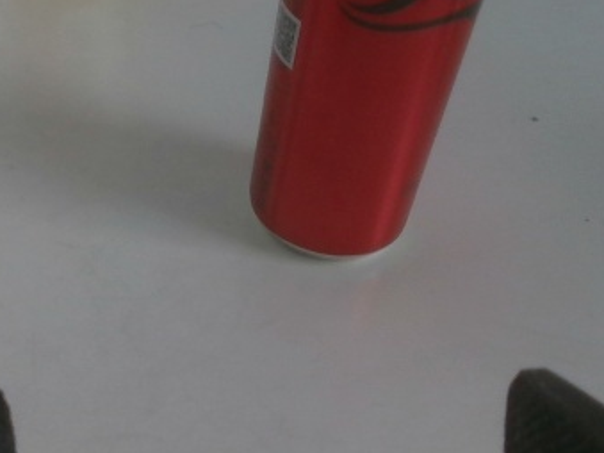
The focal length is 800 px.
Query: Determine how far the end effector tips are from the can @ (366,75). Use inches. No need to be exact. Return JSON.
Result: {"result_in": 5}
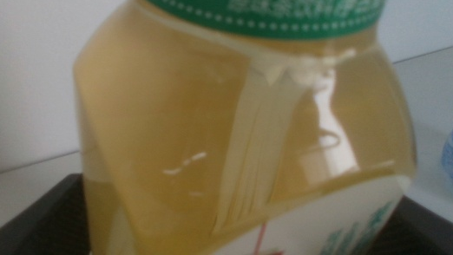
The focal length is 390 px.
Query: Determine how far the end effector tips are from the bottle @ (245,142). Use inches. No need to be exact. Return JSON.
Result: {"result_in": 6}
